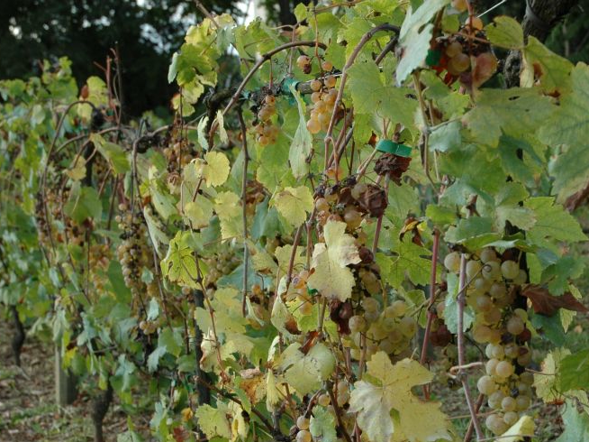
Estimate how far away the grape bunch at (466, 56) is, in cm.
89.9
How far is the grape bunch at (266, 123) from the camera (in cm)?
155.7
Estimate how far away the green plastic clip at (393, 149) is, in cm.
109.7
